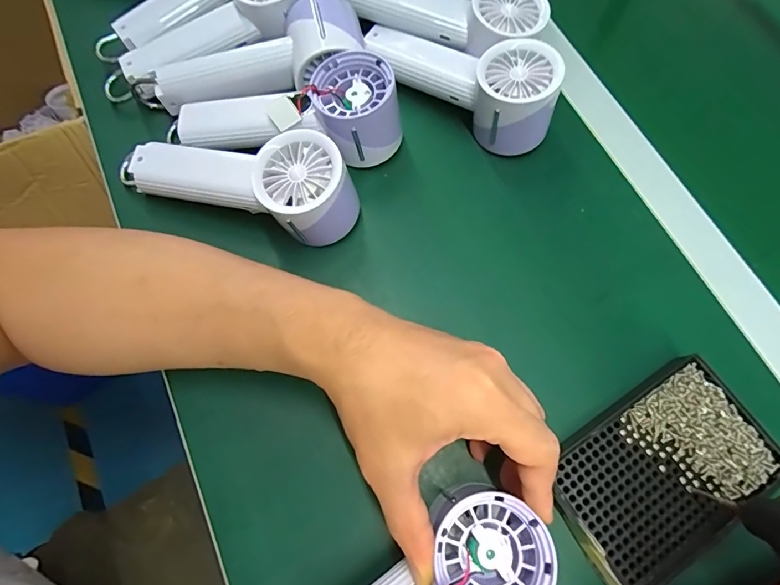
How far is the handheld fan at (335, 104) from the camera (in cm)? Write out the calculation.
Edges: (179, 110), (399, 110)
Real span ≈ 17.3 cm
Apparent span = 399 - 179 = 220 px
Focal length ≈ 430 px
Depth = focal length * real span / apparent span = 430 * 17.3 / 220 = 33.8 cm
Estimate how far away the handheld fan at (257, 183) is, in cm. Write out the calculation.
Edges: (135, 147), (359, 217)
Real span ≈ 17.0 cm
Apparent span = sqrt((359 - 135)^2 + (217 - 147)^2) = 235 px
Depth = focal length * real span / apparent span = 430 * 17.0 / 235 = 31.1 cm
